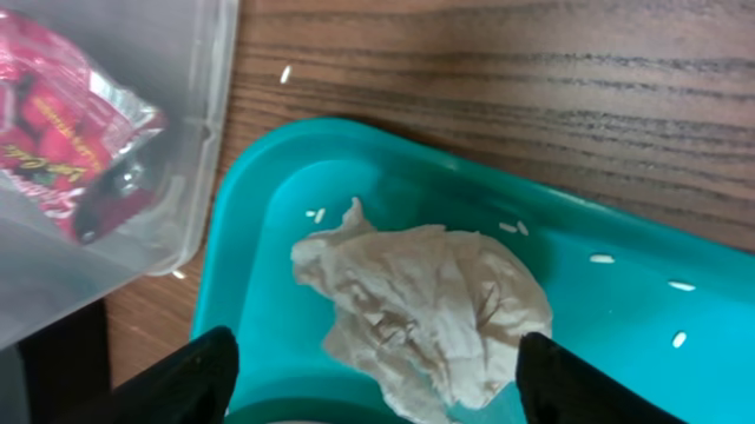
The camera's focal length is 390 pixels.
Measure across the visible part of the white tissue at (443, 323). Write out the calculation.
Physical size ≈ 6.6 cm
Opposite edges: (336, 229), (509, 381)
Size in pixels = √((509 - 336)² + (381 - 229)²) = 230 px
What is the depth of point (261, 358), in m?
0.18
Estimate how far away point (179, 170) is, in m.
0.17
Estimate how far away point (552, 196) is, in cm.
11.5
